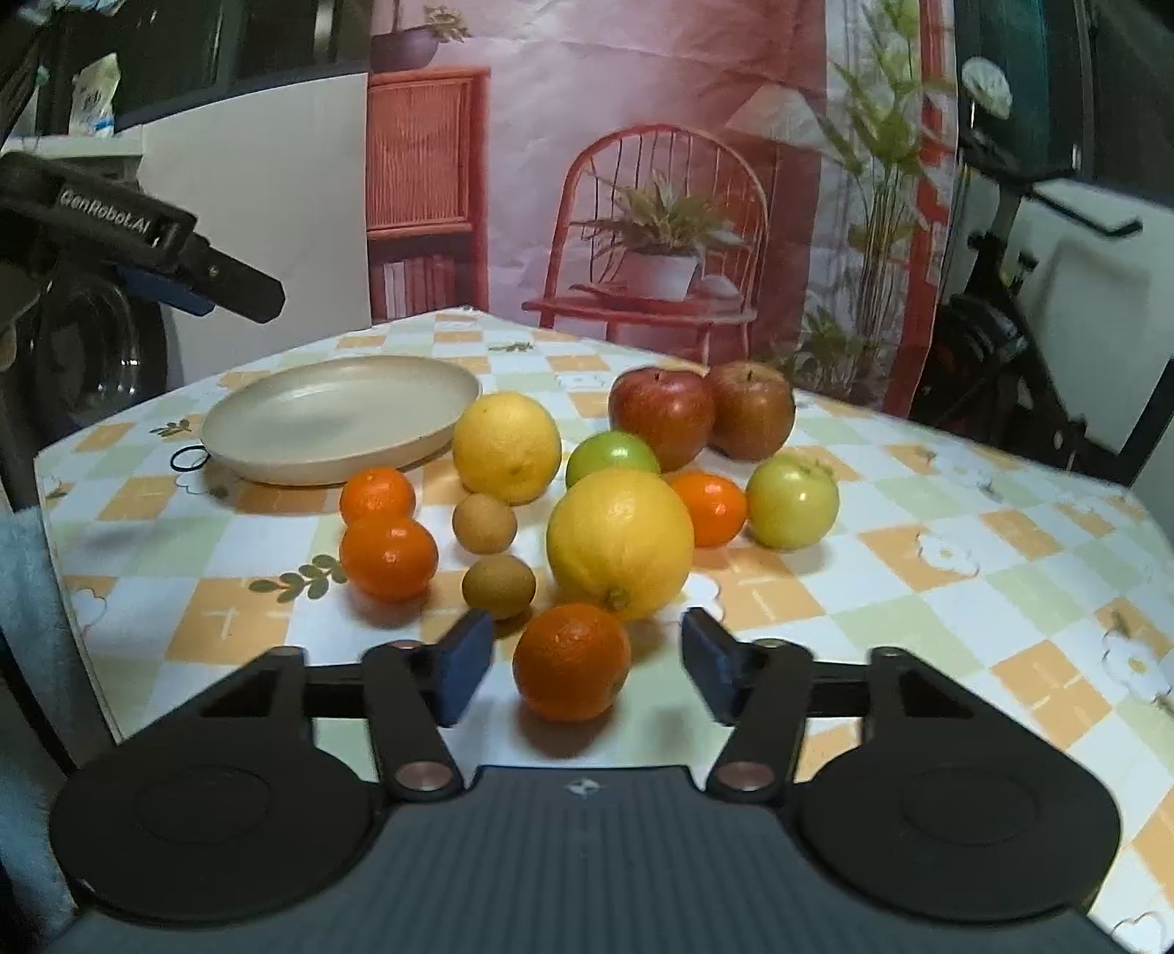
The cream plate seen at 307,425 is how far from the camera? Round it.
0.34 metres.
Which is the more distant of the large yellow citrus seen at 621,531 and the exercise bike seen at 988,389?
The exercise bike.
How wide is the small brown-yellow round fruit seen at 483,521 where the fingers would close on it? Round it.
0.03 metres.
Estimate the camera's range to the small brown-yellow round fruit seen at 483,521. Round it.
0.23 metres.
